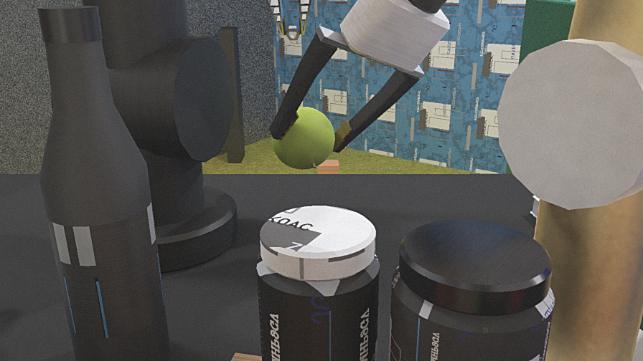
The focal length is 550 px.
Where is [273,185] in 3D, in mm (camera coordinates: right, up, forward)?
(-60, -6, 686)

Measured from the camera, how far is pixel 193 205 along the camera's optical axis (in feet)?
1.668

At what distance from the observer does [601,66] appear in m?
0.239

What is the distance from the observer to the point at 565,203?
268 mm

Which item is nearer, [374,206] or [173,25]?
[173,25]

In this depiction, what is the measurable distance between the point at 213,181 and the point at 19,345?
0.340m

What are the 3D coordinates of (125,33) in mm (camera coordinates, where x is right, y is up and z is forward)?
(-155, 117, 432)

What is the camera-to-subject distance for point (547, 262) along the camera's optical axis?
0.242 meters

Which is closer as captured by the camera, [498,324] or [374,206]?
[498,324]

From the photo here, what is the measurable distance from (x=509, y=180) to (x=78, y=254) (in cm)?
53.8

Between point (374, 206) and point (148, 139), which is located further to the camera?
point (374, 206)

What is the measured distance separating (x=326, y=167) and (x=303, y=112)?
1.141 meters

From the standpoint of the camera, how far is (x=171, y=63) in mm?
432

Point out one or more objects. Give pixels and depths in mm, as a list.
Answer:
- bottle (98, 202): 303 mm
- jar (318, 286): 248 mm

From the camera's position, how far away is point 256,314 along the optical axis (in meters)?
0.424

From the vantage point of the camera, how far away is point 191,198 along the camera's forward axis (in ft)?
1.658

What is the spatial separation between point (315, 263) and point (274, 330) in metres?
0.045

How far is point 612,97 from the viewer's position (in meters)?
0.238
